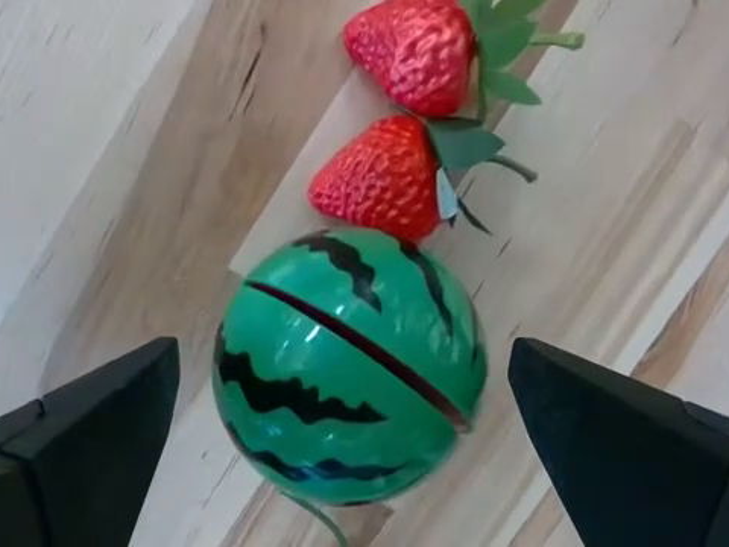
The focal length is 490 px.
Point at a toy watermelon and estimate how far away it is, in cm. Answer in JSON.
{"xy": [345, 373], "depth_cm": 8.9}
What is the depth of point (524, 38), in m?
0.108
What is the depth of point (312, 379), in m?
0.090
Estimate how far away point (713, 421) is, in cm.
6.9
